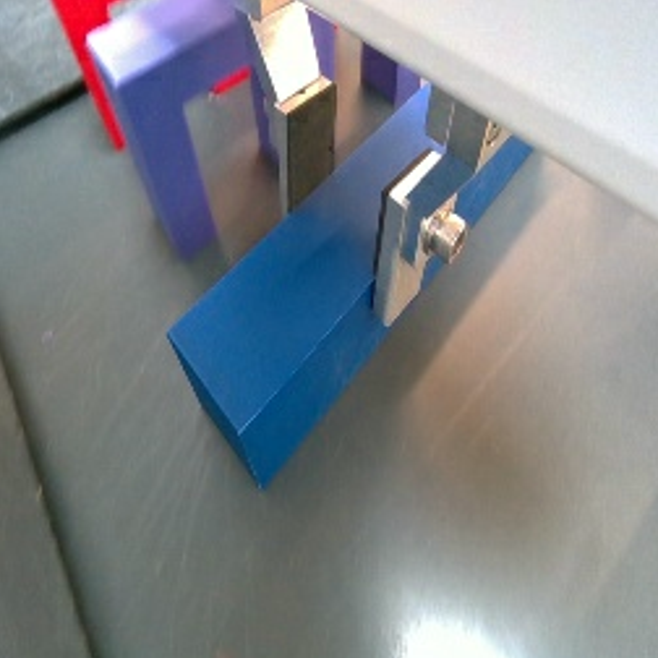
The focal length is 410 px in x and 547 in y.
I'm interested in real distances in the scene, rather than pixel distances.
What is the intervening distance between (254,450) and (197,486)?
2.5 centimetres

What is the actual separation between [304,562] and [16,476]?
0.321 ft

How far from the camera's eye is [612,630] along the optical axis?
119mm

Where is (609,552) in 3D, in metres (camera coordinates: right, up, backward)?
(0.088, -0.053, -0.129)

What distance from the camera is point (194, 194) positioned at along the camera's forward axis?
0.578 feet

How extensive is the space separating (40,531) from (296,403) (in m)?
0.087

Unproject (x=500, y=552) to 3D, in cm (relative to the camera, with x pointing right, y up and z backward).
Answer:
(5.4, -5.3, -13.0)

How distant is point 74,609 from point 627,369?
7.88 inches

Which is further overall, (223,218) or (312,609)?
(223,218)

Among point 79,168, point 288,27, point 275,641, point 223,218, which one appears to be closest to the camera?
point 275,641

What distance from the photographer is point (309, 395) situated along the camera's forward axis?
15.0 centimetres

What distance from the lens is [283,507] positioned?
138 millimetres

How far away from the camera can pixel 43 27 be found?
9.36 inches

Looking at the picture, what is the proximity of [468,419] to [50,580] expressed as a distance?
0.463 feet

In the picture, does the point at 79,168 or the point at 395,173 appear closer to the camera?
the point at 395,173

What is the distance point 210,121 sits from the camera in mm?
235

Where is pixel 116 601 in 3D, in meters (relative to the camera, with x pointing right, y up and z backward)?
(-0.068, -0.065, -0.127)

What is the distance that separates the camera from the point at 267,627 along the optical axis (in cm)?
12.2

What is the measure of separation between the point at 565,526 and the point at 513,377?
0.042m

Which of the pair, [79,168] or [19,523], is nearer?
[19,523]

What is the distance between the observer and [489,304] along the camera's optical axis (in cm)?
17.2

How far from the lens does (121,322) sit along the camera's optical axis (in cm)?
17.5

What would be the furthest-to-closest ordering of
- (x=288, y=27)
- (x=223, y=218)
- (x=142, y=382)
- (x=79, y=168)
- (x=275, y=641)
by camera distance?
(x=79, y=168) > (x=223, y=218) > (x=142, y=382) > (x=288, y=27) > (x=275, y=641)
